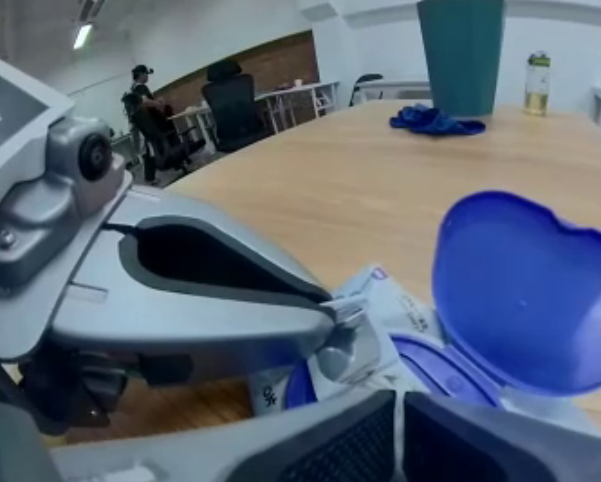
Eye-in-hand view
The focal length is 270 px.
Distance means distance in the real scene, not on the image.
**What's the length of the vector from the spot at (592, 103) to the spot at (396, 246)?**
about 294.4 cm

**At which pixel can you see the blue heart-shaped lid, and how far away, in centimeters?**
(553, 287), 7.4 cm

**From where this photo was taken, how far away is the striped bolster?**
No striped bolster in view, so I can't say.

